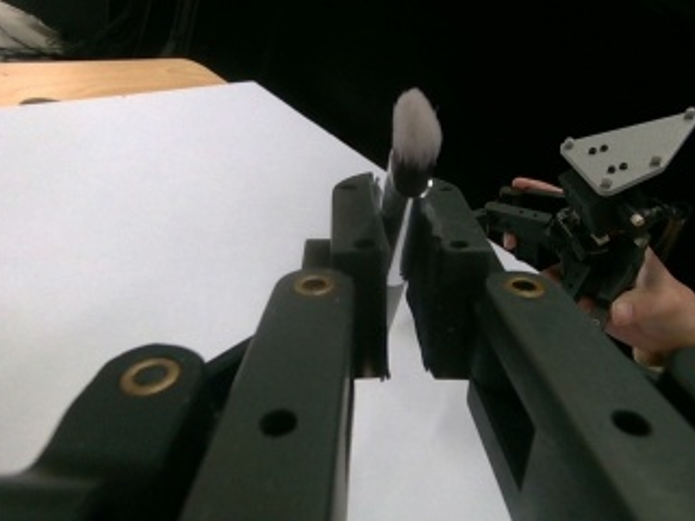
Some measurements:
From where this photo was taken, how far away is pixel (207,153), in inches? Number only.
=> 17.0
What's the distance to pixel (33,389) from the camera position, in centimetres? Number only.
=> 21.5
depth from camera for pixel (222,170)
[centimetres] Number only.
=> 42.0
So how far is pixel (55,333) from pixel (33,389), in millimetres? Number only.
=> 33
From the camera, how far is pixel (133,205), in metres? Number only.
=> 0.336
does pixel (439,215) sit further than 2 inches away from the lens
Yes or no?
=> Yes.
